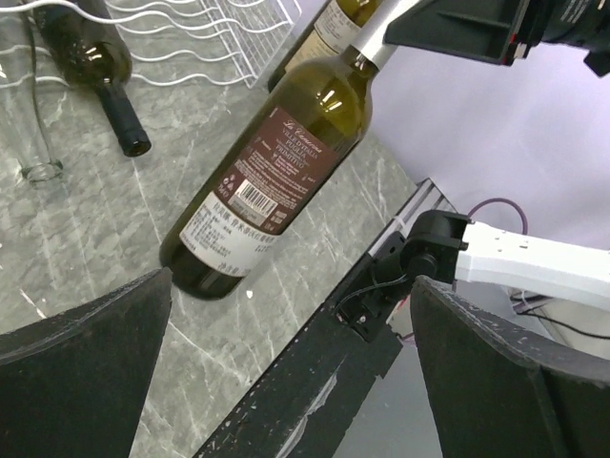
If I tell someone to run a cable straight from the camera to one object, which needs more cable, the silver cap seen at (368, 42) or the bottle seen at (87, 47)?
The bottle.
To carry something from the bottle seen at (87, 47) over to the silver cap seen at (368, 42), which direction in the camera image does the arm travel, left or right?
Right.
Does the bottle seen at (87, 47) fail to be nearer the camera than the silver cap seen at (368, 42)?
Yes.
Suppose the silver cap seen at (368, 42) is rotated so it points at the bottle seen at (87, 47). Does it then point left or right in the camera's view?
Left.
